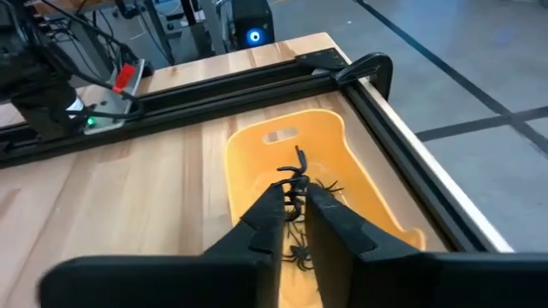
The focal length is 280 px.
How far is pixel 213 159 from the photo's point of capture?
310 millimetres

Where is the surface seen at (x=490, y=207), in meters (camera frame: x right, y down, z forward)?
(0.861, 0.220, 1.090)

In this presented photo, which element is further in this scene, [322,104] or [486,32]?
[486,32]

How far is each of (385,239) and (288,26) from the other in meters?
2.942

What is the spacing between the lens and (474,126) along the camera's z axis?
1412mm

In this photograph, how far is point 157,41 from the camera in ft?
7.677

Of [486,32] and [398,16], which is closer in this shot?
[486,32]

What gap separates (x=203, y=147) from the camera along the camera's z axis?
0.327 metres

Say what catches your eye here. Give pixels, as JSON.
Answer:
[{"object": "black spider", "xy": [294, 178]}, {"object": "orange bin", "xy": [283, 162]}]

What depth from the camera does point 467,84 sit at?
5.436 ft

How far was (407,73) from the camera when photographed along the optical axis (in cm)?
183.7

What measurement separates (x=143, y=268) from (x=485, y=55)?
2.406 m

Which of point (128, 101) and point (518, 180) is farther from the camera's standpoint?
point (518, 180)

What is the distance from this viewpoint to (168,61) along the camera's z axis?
2.234 m

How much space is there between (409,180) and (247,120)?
0.197 m

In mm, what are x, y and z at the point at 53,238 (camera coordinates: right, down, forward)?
(-210, 83, 265)

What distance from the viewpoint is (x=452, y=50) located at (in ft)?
6.406

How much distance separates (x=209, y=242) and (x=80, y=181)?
188 mm
